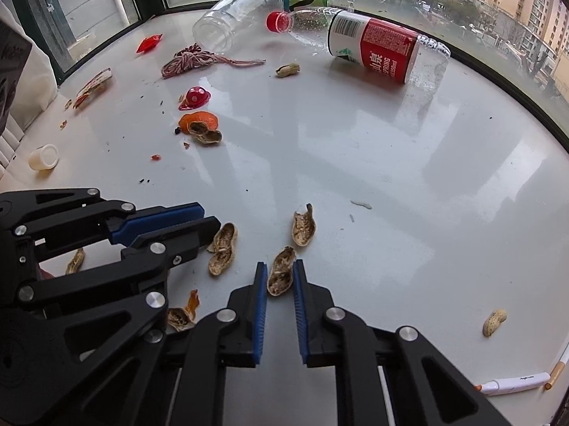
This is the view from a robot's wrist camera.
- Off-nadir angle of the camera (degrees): 27
